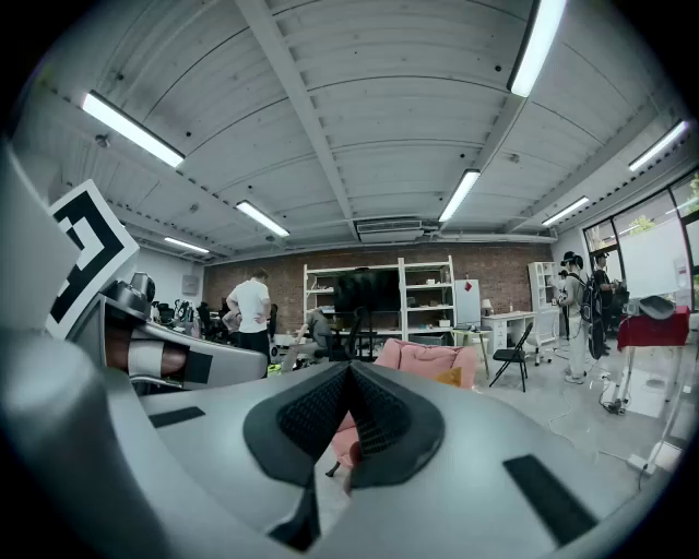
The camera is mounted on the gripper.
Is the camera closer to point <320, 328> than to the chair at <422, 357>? no
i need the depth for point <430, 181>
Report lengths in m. 2.097 metres
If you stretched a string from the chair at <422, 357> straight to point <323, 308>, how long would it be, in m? 2.524 metres
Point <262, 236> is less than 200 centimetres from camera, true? no
